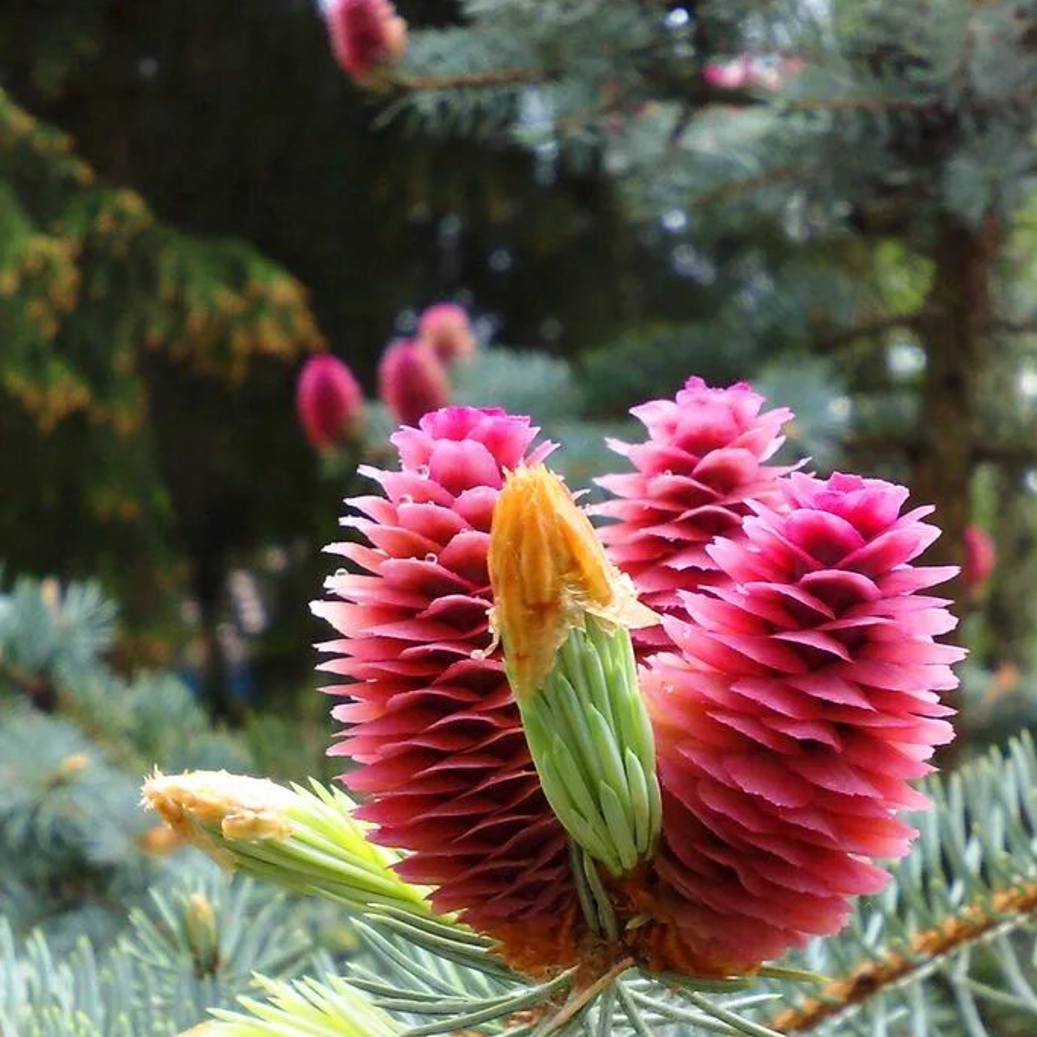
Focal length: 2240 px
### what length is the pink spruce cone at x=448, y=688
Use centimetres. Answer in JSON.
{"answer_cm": 5.0}

